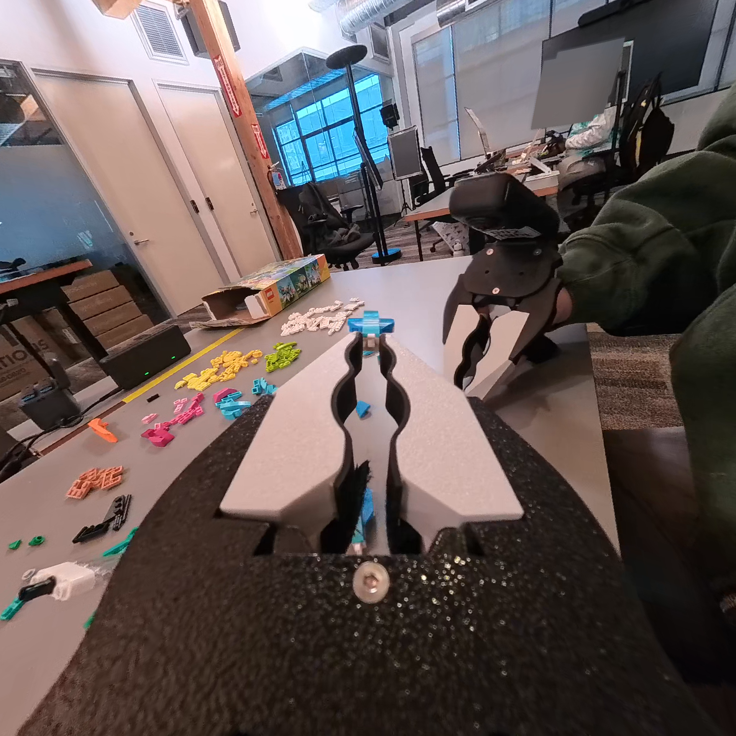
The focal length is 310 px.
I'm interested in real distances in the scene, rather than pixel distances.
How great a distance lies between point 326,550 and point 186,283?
15.290 ft

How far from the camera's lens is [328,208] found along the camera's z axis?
266.1 centimetres

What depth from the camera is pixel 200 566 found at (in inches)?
2.16

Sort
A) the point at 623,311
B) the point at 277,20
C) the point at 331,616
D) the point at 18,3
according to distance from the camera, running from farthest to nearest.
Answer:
the point at 277,20 > the point at 18,3 > the point at 623,311 > the point at 331,616

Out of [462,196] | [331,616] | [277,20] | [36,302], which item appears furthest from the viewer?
[277,20]

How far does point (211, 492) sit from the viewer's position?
2.65 inches

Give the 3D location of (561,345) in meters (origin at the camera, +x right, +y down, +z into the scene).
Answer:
(0.206, -0.024, 0.328)

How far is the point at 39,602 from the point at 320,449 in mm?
295

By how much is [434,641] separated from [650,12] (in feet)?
20.437

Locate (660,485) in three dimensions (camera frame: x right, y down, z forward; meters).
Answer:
(0.259, 0.104, 0.273)

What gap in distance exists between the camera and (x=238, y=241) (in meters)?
4.681

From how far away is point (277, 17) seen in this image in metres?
3.733

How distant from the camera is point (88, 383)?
8.718 feet

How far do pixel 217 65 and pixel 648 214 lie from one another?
414.8cm

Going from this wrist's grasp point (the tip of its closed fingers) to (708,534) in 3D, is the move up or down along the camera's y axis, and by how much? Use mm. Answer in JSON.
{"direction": "down", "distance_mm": 115}

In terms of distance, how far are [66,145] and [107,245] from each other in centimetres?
89.5

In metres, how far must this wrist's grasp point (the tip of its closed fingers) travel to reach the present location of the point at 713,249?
0.323

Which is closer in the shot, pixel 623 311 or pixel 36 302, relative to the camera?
pixel 623 311

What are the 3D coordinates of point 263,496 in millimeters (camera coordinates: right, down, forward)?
(-22, 28, 67)

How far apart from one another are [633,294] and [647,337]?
1.527m

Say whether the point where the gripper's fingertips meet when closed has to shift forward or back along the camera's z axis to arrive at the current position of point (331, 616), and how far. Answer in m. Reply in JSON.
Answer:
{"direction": "back", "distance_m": 0.106}

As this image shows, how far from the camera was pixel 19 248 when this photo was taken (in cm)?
276.1

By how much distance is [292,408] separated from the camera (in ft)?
0.297

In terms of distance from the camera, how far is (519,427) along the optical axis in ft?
0.812

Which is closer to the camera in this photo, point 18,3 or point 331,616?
point 331,616

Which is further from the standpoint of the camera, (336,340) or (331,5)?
(331,5)

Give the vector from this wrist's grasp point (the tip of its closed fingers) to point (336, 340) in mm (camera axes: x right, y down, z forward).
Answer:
(-50, -28, 330)
